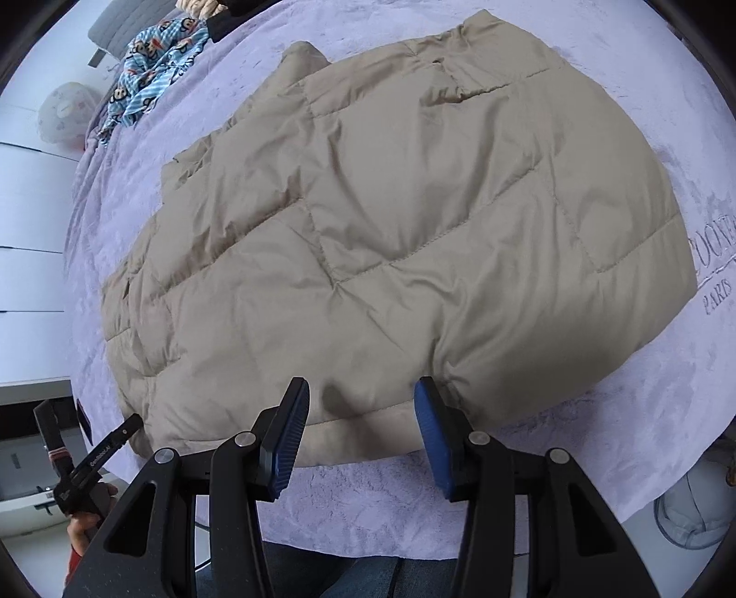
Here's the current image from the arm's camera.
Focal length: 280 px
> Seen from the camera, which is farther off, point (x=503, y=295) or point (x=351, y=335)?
Point (x=351, y=335).
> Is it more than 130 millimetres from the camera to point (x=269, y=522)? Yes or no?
Yes.
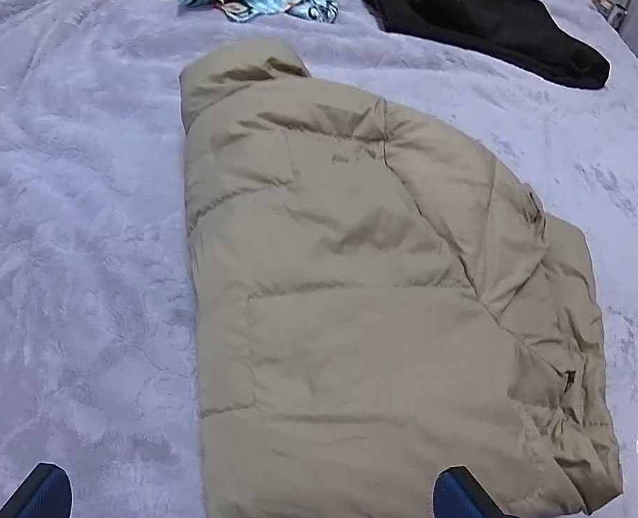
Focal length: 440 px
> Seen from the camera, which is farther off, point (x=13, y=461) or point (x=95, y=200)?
Point (x=95, y=200).
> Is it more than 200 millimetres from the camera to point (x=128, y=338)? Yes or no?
Yes.
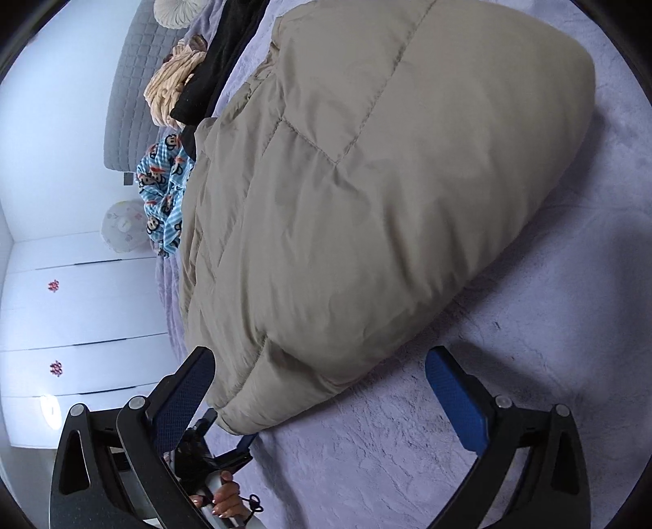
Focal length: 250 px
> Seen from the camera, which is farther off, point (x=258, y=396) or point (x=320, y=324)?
Point (x=258, y=396).
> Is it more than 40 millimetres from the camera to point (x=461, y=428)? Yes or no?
Yes.
